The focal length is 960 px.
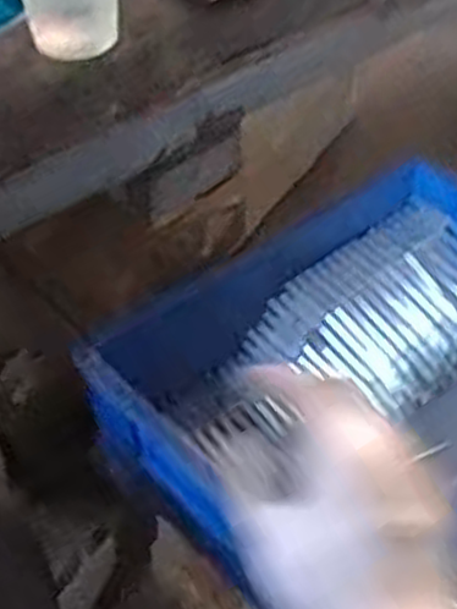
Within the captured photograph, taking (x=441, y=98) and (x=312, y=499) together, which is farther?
(x=441, y=98)

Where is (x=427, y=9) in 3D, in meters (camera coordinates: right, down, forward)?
(0.188, -0.278, 0.898)

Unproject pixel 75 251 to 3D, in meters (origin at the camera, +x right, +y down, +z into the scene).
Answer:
(-0.187, -0.065, 1.207)

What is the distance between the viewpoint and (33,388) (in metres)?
1.269

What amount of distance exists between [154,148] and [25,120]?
119 mm

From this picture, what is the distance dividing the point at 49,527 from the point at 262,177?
24.06 inches

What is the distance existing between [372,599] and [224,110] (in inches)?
19.26

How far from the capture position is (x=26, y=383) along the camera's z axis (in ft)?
4.146

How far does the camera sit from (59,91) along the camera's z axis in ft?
2.105

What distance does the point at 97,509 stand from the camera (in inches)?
40.66

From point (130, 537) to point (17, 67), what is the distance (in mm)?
558

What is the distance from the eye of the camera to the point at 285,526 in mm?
378

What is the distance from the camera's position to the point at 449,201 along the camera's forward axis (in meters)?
0.934

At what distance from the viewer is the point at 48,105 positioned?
0.637 meters

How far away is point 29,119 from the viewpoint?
0.632 metres

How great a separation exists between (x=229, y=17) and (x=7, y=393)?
676 mm

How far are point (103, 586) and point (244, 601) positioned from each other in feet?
0.497

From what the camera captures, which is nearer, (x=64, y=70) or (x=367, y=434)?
(x=367, y=434)

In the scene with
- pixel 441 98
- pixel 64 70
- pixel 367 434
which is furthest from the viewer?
pixel 441 98

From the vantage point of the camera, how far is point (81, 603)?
1.017 metres

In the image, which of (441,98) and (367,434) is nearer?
(367,434)

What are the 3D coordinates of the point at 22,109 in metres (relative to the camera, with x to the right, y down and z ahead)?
(-0.131, -0.125, 0.635)

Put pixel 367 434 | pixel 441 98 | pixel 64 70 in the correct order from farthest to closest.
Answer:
pixel 441 98
pixel 64 70
pixel 367 434
